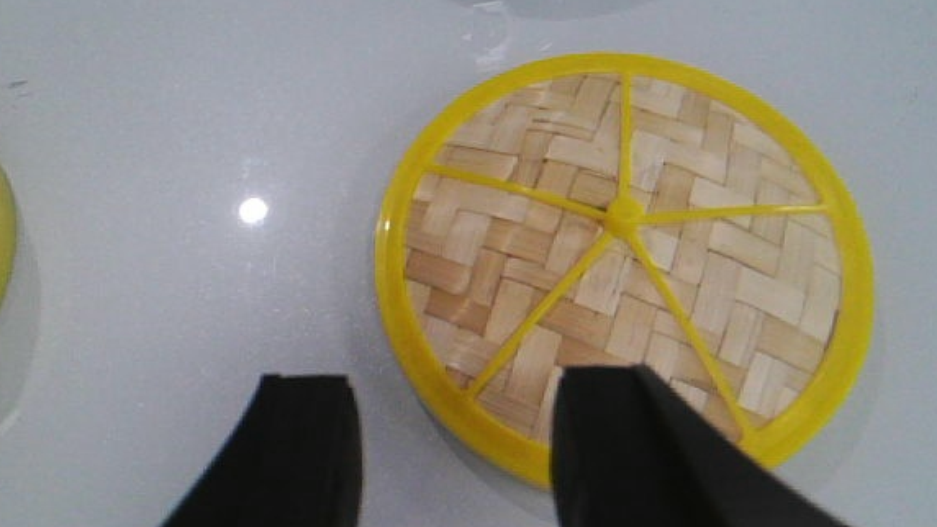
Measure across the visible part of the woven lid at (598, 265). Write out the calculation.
Physical size ≈ 21.8 cm
Edges: (379, 285), (867, 242)
Size in the image = √((867 − 379)² + (285 − 242)²) = 490 px
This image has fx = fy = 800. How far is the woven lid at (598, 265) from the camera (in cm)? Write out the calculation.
Depth = focal length × physical size / size in the image = 800 × 21.8 / 490 = 35.6 cm
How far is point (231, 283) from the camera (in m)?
0.390
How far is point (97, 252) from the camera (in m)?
0.401
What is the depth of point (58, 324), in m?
0.384
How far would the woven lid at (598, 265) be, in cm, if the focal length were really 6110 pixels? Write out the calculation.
Depth = focal length × physical size / size in the image = 6110 × 21.8 / 490 = 271.8 cm
